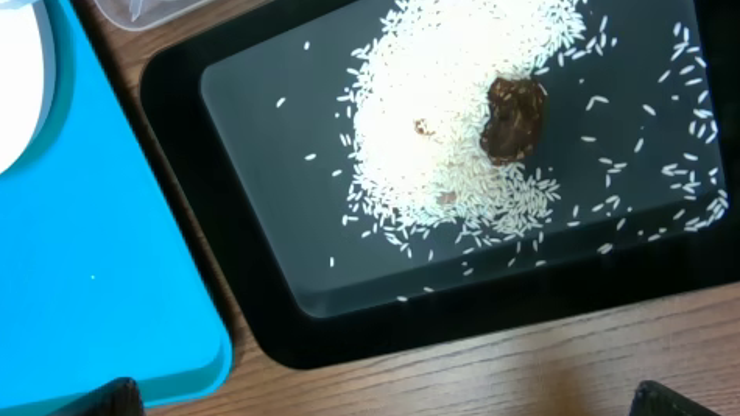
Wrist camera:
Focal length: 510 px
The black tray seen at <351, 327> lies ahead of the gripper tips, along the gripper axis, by 7.4in.
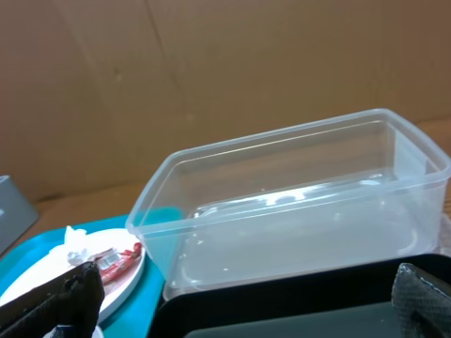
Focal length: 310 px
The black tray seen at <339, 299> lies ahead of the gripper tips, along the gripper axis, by 5.1in.
